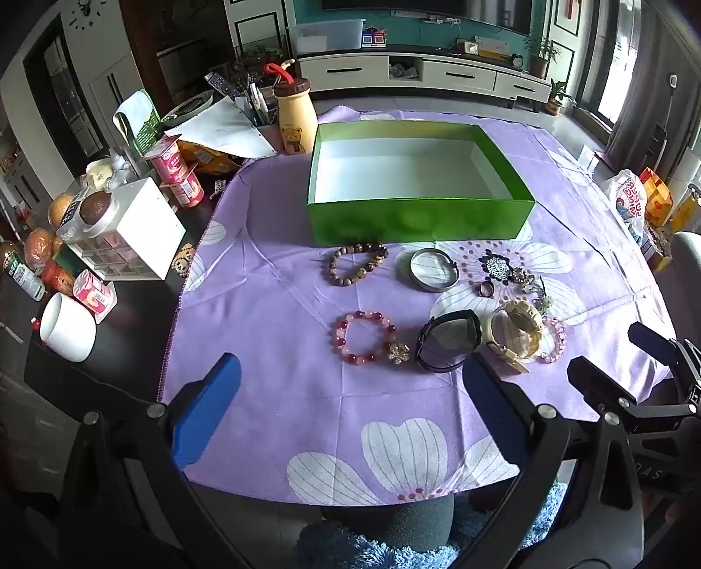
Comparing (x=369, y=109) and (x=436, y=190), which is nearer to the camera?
(x=436, y=190)

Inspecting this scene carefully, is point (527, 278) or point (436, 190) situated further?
point (436, 190)

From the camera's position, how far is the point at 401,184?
1.286ft

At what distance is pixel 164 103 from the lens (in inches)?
66.71

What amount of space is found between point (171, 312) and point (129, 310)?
0.098 m

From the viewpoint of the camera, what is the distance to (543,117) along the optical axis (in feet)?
5.290

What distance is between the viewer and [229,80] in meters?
1.403

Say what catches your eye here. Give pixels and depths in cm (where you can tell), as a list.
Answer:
- red-and-pink bead bracelet (368, 337)
- black watch (446, 345): 25.7 cm
- cream watch (515, 335): 25.4 cm
- pink bead bracelet (553, 339)
- yellow bottle (294, 116): 39.9 cm
- white mug (68, 328)

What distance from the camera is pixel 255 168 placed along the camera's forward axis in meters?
0.445

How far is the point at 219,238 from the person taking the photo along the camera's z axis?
0.354 metres

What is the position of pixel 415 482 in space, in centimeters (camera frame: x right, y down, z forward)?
(5.8, 18.3, 18.4)

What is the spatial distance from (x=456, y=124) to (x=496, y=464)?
478 millimetres

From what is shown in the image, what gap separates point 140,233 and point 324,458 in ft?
1.134

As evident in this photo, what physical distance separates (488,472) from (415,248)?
0.268m

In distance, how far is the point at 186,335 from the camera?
278 millimetres

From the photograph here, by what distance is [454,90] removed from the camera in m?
1.567

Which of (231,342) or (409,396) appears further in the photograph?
(231,342)

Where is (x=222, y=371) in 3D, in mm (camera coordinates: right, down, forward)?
(-50, 37, 92)
